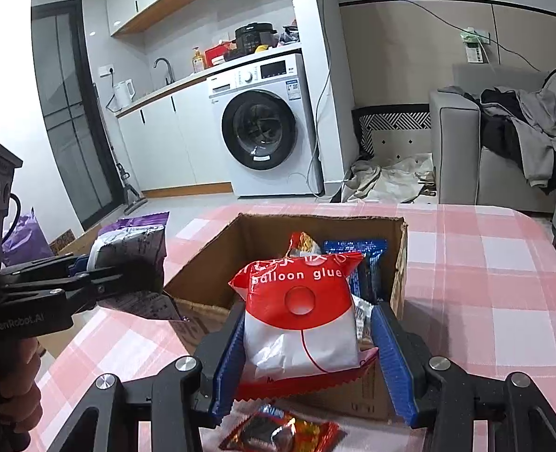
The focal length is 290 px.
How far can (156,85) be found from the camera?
9.176 feet

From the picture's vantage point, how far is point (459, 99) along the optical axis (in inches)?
51.18

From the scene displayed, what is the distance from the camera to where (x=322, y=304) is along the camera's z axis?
111 mm

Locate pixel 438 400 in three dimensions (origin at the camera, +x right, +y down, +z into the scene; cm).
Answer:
(4.1, 4.6, 5.6)

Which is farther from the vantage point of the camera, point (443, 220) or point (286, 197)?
point (286, 197)

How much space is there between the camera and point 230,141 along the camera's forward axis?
6.682ft

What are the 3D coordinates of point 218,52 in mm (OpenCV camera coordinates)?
(-560, -1520, 2145)

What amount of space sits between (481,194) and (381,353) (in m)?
1.512

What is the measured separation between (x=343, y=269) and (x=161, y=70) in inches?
133.58

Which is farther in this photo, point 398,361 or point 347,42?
point 347,42

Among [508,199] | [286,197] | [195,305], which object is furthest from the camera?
[286,197]

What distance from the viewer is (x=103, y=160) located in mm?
2653

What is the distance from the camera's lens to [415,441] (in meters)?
0.182

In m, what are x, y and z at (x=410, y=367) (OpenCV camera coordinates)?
(0.037, 0.040, 0.068)

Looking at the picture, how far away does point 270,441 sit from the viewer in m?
0.193

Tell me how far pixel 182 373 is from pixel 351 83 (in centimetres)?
234.7

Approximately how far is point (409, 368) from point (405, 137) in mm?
2348

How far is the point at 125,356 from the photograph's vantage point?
0.361m

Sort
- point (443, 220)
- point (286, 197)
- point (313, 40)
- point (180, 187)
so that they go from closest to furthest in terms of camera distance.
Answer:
point (443, 220) < point (313, 40) < point (286, 197) < point (180, 187)

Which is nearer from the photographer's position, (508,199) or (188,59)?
(508,199)

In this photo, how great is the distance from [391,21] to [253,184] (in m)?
1.698

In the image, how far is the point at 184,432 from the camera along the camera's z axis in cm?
5.0

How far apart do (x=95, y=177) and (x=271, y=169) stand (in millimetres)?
2001
